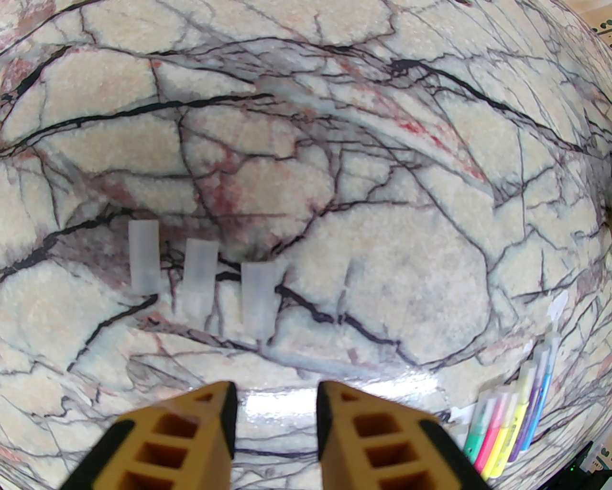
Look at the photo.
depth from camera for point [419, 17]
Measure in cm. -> approx. 15.7 cm
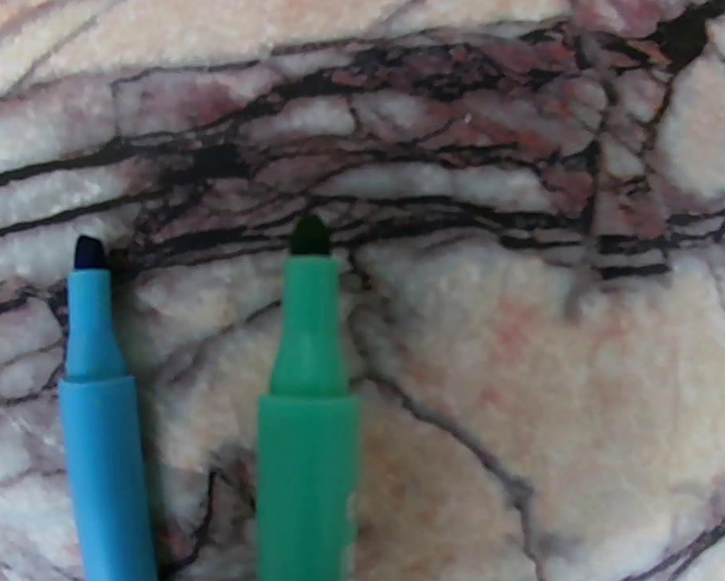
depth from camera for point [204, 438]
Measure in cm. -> approx. 9.6 cm
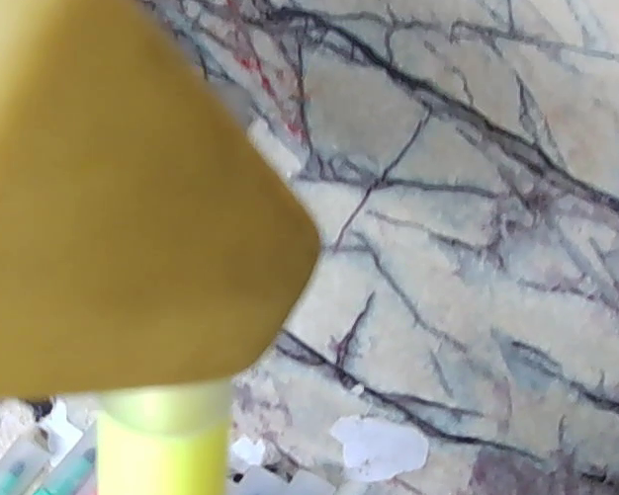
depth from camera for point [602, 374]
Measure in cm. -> approx. 23.0 cm
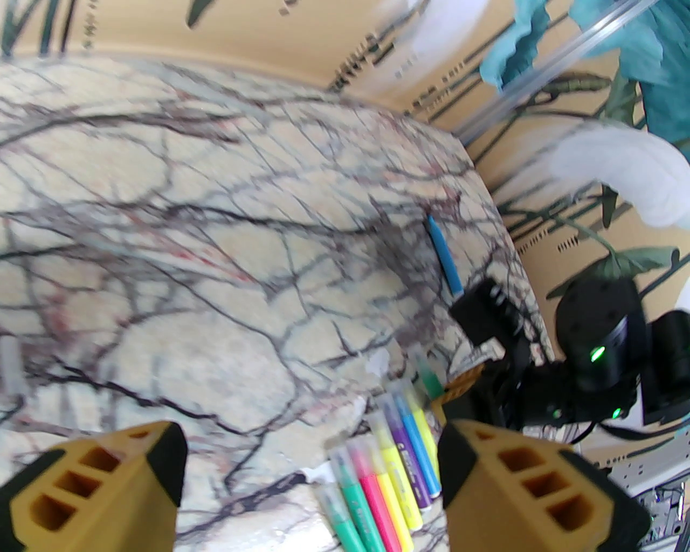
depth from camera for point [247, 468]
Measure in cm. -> approx. 21.6 cm
